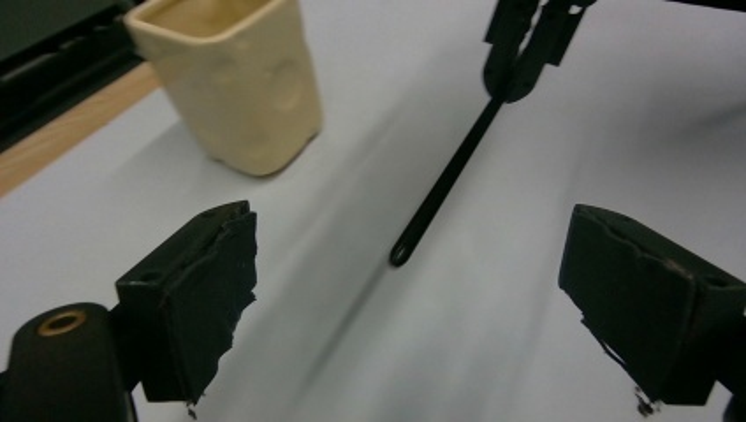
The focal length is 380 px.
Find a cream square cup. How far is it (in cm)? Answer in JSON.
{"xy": [224, 48], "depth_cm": 20.4}
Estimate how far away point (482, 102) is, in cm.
32.5
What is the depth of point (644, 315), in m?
0.07
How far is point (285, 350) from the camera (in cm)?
20.8
